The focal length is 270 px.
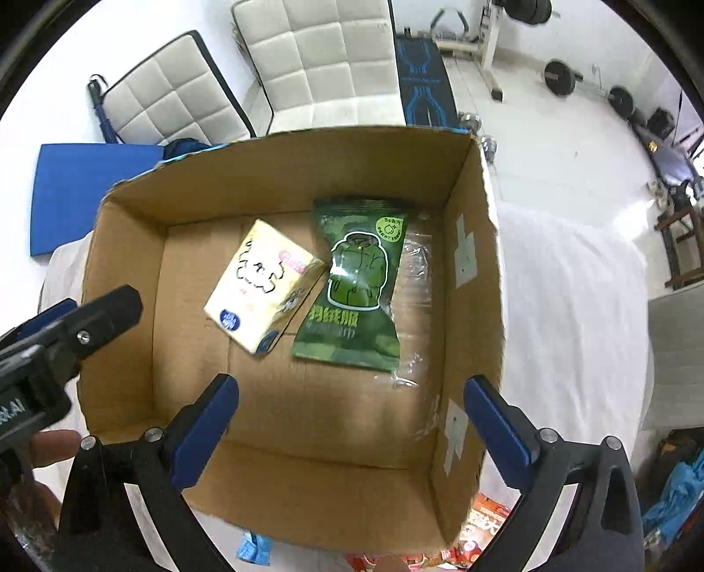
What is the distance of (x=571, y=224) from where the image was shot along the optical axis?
21.7 centimetres

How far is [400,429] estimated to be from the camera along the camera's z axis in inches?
8.41

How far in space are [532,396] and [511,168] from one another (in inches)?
46.40

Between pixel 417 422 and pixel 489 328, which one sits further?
pixel 417 422

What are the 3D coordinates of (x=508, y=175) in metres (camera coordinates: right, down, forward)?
(0.687, -0.522, 0.988)

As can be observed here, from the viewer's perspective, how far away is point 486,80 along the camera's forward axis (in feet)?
3.71

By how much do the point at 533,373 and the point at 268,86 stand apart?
959mm

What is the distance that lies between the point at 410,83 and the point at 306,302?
1.29 meters

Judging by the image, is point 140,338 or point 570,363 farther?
point 140,338

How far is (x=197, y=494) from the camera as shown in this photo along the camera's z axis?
151mm

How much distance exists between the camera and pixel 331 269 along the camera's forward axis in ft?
0.80

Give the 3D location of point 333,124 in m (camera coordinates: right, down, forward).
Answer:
(-0.061, -0.501, 0.696)

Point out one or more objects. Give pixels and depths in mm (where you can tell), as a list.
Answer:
- white cloth [572,308]: 202 mm
- open cardboard box [123,246]: 221 mm
- green snack bag [356,281]: 219 mm
- yellow tissue pack [263,286]: 222 mm
- clear plastic wrapper [416,281]

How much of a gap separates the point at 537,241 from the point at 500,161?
1081 millimetres

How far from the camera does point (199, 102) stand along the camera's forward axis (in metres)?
0.58

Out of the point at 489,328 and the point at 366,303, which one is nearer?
the point at 489,328

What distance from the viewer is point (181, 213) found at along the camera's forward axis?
252 millimetres

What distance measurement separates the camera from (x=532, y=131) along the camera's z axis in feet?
3.40
